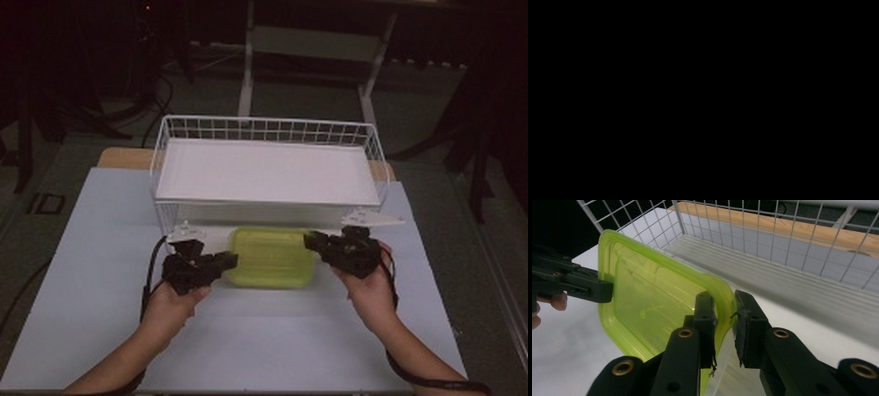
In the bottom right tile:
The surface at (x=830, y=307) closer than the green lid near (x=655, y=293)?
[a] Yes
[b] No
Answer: b
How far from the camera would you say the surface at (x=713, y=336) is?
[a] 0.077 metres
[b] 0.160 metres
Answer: a
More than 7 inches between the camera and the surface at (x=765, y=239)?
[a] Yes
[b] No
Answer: a
